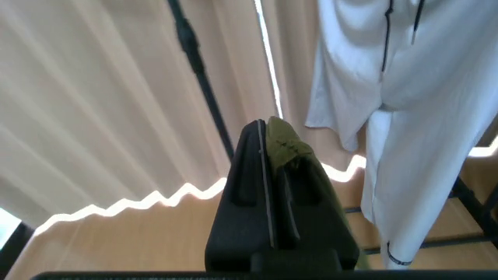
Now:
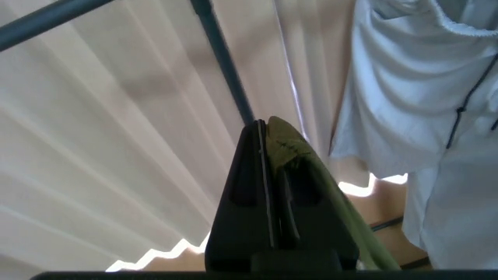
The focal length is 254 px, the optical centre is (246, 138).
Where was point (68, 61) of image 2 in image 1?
out of view
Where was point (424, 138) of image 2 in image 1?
[370, 68]
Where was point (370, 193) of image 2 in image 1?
[350, 179]
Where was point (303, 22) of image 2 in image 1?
out of view
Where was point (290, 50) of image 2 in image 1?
out of view
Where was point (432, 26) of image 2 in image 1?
out of view
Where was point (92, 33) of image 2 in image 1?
out of view
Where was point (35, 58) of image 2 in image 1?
out of view
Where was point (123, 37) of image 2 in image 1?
out of view
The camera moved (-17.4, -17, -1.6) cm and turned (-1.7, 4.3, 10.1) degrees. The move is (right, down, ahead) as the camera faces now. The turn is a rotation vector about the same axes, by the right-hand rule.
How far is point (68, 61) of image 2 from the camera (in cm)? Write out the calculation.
Match in image 1: out of view, so can't triangulate
Depth by eye ~ 46.6 cm
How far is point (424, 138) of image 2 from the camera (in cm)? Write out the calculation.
Match in image 1: (370, 68)
Lens distortion: small
Corrected for the turn = (370, 68) rotated by (1.7, -4.3, -10.1) degrees = (334, 44)
Parallax in y = 44 - 138 = -94 px
Pixels from centre = 44 - 138 = -94 px
Depth = (focal length * move down - pixels from centre * move ahead) / parallax = (254 * (-17) - (-94) * (-1.6)) / (-94) = (-4318 - 150.4) / (-94) = -4468.4 / (-94) = 47.5 cm
